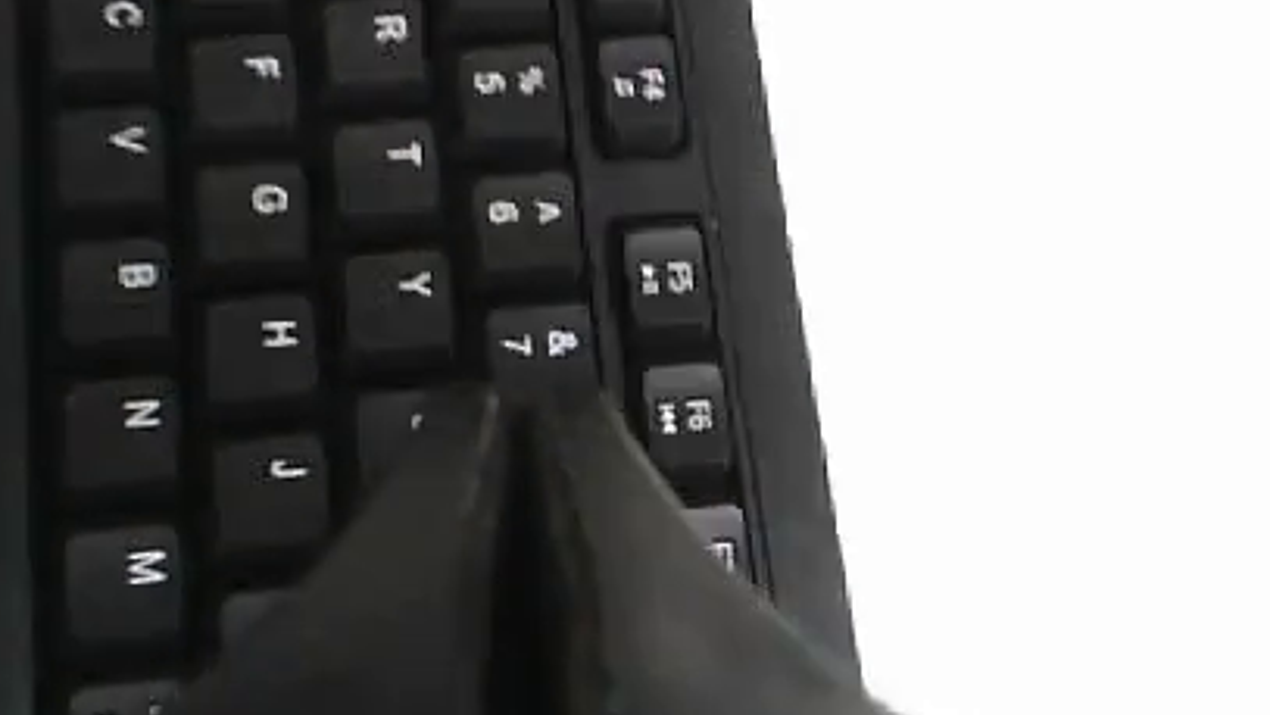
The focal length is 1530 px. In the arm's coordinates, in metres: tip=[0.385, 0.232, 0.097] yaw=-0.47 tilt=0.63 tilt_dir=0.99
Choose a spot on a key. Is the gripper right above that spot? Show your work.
Key: at (273, 491)
Going straight down, the gripper lands at: (427, 571)
Error right in the picture ≈ -0.022 m
Error up in the picture ≈ 0.009 m
Picture right, in the arm's axes = (cos(yaw), sin(yaw)) = (cos(-0.47), sin(-0.47)) = (0.892, -0.453)
Picture up, in the arm's axes = (-sin(yaw), cos(yaw)) = (0.453, 0.892)
Move = error right × picture right + error up × picture up = -0.022 × (0.892, -0.453) + 0.009 × (0.453, 0.892) = (-0.016, 0.018) m
Target = tip + move = (0.385, 0.232) + (-0.016, 0.018) = (0.369, 0.250) m
Length of the move = √((-0.016)² + 0.018²) = 0.024 m
Lined up (within 0.02 m)? 0.024 ≥ 0.02, so no
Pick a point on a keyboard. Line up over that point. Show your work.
Keyboard: at (260, 51)
Going straight down, the gripper lands at: (427, 571)
Error right in the picture ≈ -0.027 m
Error up in the picture ≈ 0.071 m
Picture right, in the arm's axes = (cos(yaw), sin(yaw)) = (cos(-0.47), sin(-0.47)) = (0.892, -0.453)
Picture up, in the arm's axes = (-sin(yaw), cos(yaw)) = (0.453, 0.892)
Move = error right × picture right + error up × picture up = -0.027 × (0.892, -0.453) + 0.071 × (0.453, 0.892) = (0.008, 0.076) m
Target = tip + move = (0.385, 0.232) + (0.008, 0.076) = (0.393, 0.308) m
Length of the move = √(0.008² + 0.076²) = 0.076 m
Lined up already (within 0.02 m)? 0.076 ≥ 0.02, so no
